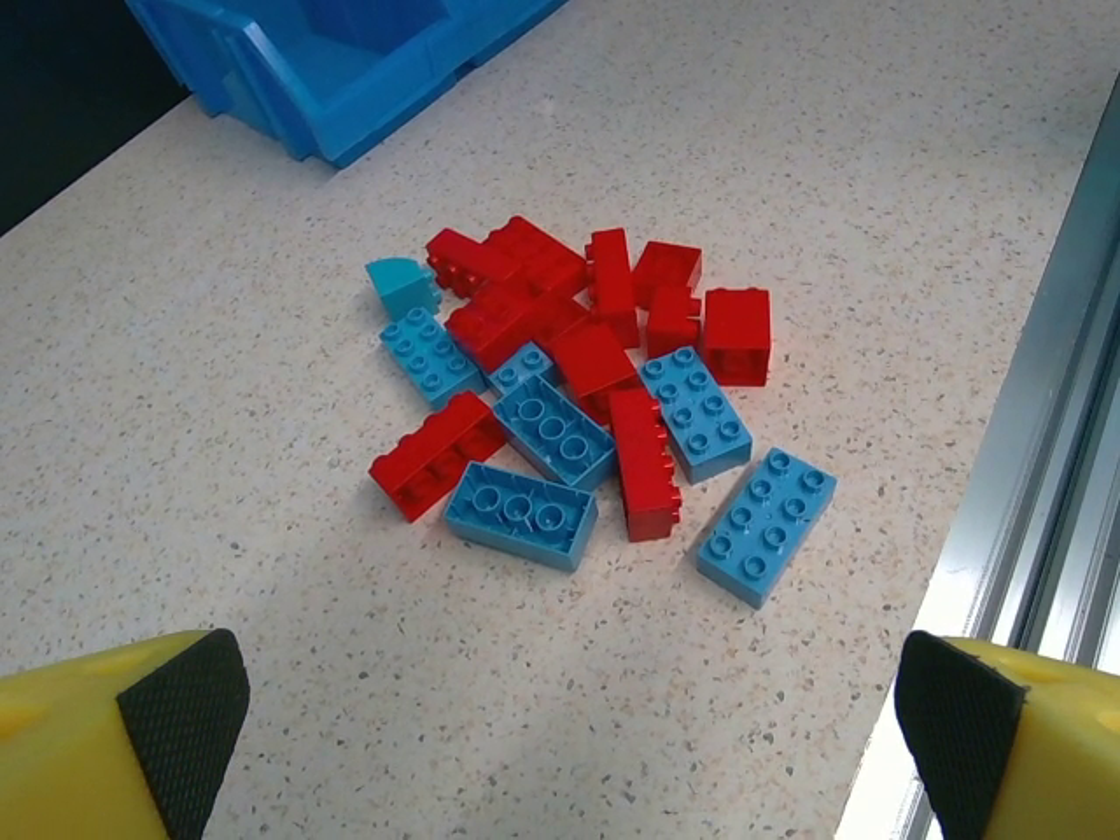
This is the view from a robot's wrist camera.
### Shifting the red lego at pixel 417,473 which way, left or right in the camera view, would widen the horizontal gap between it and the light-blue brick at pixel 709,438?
Left

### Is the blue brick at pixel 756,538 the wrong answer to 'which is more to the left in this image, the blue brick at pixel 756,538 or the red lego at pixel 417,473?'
Yes

